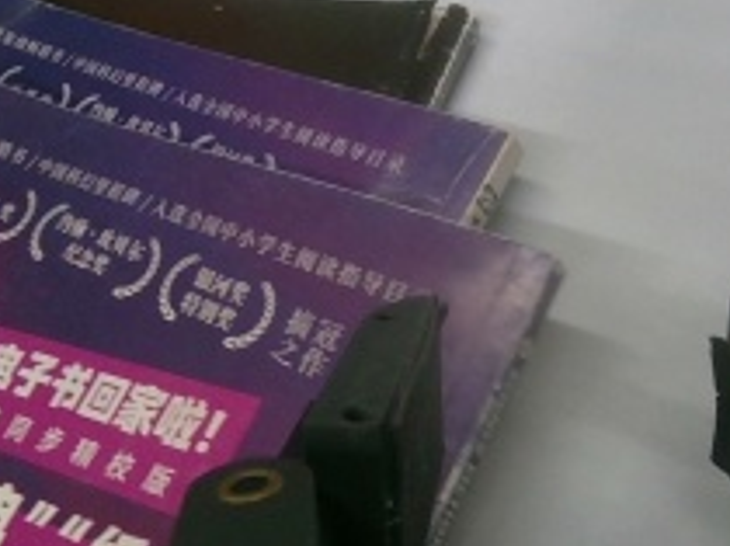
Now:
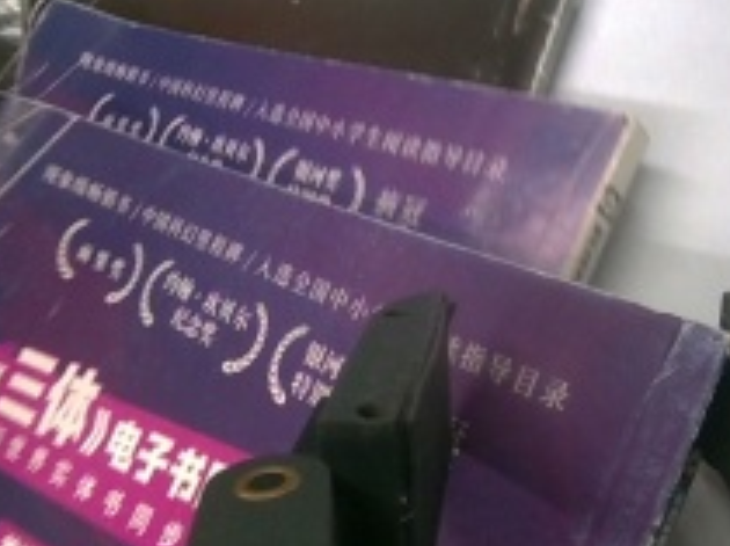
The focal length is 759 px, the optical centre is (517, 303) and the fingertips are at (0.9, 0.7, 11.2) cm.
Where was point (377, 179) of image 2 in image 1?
[287, 163]
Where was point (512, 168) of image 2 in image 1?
[409, 164]
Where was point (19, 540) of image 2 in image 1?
out of view
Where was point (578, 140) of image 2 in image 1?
[466, 147]
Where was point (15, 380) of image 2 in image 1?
out of view
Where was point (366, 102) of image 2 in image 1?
[283, 100]
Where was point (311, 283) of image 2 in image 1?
[203, 219]
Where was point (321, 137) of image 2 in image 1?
[237, 126]
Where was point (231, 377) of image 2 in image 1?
[121, 300]
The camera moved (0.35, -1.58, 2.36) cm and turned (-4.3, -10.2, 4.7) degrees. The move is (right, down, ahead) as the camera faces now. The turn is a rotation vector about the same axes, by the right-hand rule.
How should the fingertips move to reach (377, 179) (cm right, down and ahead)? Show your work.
Match in image 1: (287, 163)
Lens distortion: small
Without the rotation = (287, 163) rotated by (4.3, 10.2, -4.7) degrees = (413, 123)
Disparity in y = 123 - 179 = -56 px
Pixels from centre = 123 - 303 = -180 px
Depth = (focal length · move down - pixels from centre · move ahead) / disparity = (759 · (-1.58) - (-180) · 2.36) / (-56) = (-1199.22 - (-424.8)) / (-56) = -774.42 / (-56) = 13.8 cm
Right of the camera = (x - centre x) · depth / focal length = (377 - 517) · 13.8 / 759 = -2.5 cm
Down from the camera = (y - centre y) · depth / focal length = (179 - 303) · 13.8 / 759 = -2.3 cm
From the fingertips = (right, down, depth) - fingertips = (-2.5, -2.3, 13.8) - (0.9, 0.7, 11.2) = (-3.4, -3.0, 2.6) cm
Between the fingers? no
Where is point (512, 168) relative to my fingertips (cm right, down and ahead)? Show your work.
Match in image 1: (409, 164)
Lens distortion: small
Without the rotation = (409, 164) rotated by (4.3, 10.2, -4.7) degrees = (531, 110)
Disparity in y = 110 - 168 = -58 px
Pixels from centre = 110 - 303 = -193 px
Depth = (focal length · move down - pixels from centre · move ahead) / disparity = (759 · (-1.58) - (-193) · 2.36) / (-58) = (-1199.22 - (-455.48)) / (-58) = -743.74 / (-58) = 12.8 cm
Right of the camera = (x - centre x) · depth / focal length = (512 - 517) · 12.8 / 759 = -0.1 cm
Down from the camera = (y - centre y) · depth / focal length = (168 - 303) · 12.8 / 759 = -2.3 cm
From the fingertips = (right, down, depth) - fingertips = (-0.1, -2.3, 12.8) - (0.9, 0.7, 11.2) = (-1.0, -3.0, 1.6) cm
Between the fingers? no
